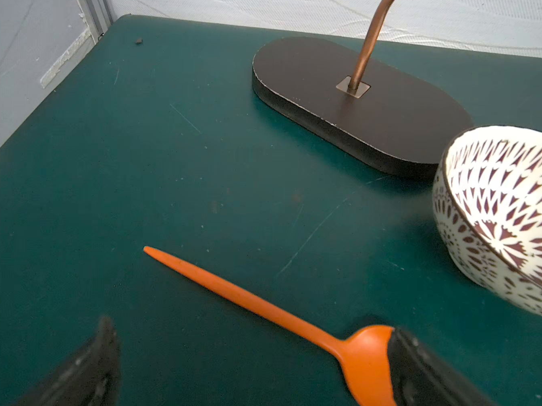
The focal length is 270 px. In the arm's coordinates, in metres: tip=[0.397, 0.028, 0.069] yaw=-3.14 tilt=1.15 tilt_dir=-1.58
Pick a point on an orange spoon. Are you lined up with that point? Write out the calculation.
Orange spoon: at (270, 310)
Going straight down, the gripper lands at: (252, 368)
Error right in the picture ~ 0.011 m
Error up in the picture ~ 0.026 m
Picture right, in the arm's axes = (cos(yaw), sin(yaw)) = (cos(-3.14), sin(-3.14)) = (-1.000, -0.002)
Picture up, in the arm's axes = (-sin(yaw), cos(yaw)) = (0.002, -1.000)
Move = error right * picture right + error up * picture up = 0.011 * (-1.000, -0.002) + 0.026 * (0.002, -1.000) = (-0.011, -0.026) m
New position = tip + move = (0.397, 0.028) + (-0.011, -0.026) = (0.386, 0.002) m
Distance to move = sqrt((-0.011)**2 + (-0.026)**2) = 0.028 m
Lined up (within 0.02 m)? 0.028 >= 0.02, so no
